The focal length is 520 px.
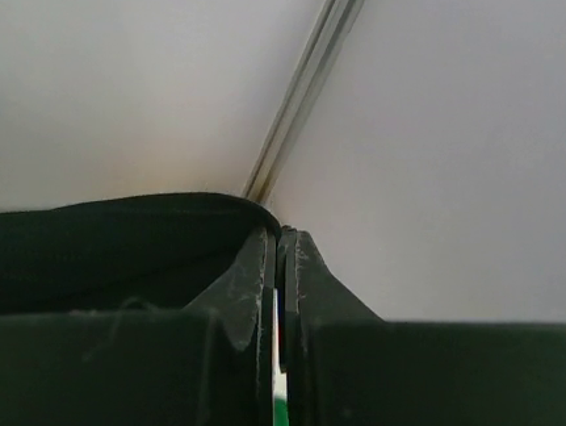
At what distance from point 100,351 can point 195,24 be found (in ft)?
1.941

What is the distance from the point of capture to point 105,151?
687 millimetres

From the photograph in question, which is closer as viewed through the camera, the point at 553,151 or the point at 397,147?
the point at 553,151

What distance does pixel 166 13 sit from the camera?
554 millimetres

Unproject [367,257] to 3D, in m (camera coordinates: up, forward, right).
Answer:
(-0.049, 0.584, 0.095)

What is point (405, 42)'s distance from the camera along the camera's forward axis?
516 mm

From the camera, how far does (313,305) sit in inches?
3.49

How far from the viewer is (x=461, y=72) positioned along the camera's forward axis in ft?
1.476

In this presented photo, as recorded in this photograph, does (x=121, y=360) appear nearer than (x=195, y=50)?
Yes

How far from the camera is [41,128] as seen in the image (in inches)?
24.68

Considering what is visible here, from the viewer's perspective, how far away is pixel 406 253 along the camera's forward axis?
0.522 meters

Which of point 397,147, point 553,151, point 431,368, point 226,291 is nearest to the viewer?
point 431,368

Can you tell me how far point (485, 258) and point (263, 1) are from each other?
0.370 metres

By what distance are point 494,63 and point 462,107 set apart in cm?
4.7

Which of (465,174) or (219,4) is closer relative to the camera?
(465,174)

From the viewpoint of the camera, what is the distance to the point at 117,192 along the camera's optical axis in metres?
0.756

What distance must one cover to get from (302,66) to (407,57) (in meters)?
0.176

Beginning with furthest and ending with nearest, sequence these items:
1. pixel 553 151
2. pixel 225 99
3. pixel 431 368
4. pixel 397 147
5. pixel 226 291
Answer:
pixel 225 99
pixel 397 147
pixel 553 151
pixel 226 291
pixel 431 368

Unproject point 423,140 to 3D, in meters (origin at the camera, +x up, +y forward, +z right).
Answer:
(0.071, 0.496, 0.137)

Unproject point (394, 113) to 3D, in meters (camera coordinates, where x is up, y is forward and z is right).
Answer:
(0.105, 0.534, 0.118)

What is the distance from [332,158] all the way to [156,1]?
275mm

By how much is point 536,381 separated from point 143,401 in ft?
0.080

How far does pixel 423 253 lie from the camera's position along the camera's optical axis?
1.641ft
